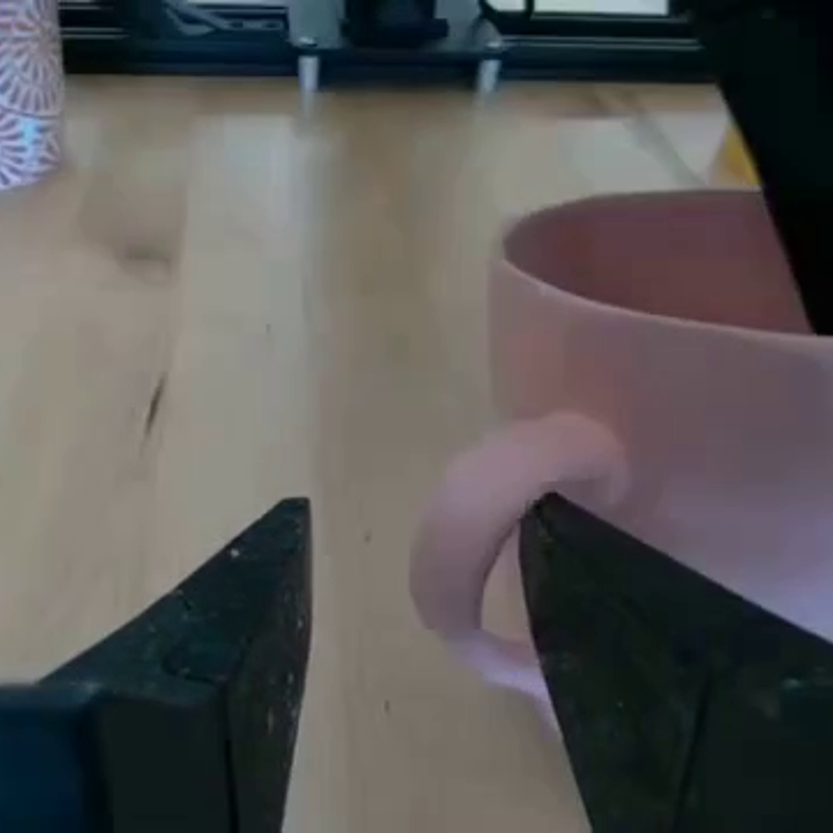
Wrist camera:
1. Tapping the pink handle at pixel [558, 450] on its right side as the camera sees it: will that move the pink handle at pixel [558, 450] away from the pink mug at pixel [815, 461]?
yes
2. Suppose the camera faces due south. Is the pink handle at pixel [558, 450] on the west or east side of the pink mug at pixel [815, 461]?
east
